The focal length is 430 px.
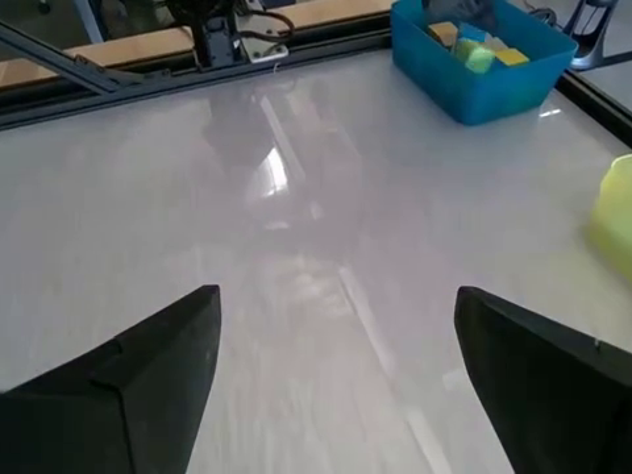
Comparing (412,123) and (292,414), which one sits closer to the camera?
(292,414)

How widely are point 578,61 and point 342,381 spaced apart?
7.525ft

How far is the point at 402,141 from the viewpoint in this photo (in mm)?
462

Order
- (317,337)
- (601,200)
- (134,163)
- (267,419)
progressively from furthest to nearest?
1. (134,163)
2. (601,200)
3. (317,337)
4. (267,419)

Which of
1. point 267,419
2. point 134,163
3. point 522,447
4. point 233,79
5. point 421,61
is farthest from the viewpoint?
point 233,79

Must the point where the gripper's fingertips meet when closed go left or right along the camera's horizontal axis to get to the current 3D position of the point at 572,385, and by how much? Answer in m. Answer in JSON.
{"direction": "right", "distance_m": 0.036}

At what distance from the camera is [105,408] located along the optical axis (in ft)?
0.178

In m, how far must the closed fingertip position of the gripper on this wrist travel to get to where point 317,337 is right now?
0.218

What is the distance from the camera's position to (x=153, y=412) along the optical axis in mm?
68

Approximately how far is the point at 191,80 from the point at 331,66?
18.2 centimetres

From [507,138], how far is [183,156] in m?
0.344

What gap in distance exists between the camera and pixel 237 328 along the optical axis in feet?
1.069

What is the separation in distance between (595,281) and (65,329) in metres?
0.420

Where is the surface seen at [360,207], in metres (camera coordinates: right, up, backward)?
(0.040, 0.028, -0.403)

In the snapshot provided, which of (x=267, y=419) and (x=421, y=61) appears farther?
(x=421, y=61)

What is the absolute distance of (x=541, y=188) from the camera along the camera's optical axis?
0.411 metres

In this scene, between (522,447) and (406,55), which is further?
(406,55)

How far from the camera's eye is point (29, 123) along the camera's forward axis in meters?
0.507

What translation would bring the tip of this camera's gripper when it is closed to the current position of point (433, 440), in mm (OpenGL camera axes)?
(70, -110, -164)

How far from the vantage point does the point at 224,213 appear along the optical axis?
40.2cm

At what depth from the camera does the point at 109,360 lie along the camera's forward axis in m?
0.066

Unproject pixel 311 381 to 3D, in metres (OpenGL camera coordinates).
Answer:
(-0.004, -0.101, -0.300)

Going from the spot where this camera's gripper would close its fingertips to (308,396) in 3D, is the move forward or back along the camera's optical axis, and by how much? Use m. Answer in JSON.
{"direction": "forward", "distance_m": 0.183}

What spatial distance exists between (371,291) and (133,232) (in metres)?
0.224

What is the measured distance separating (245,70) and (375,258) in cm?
32.8

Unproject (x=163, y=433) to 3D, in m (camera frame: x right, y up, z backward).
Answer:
(-0.026, -0.034, -0.072)

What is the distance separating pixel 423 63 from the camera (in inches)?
19.52
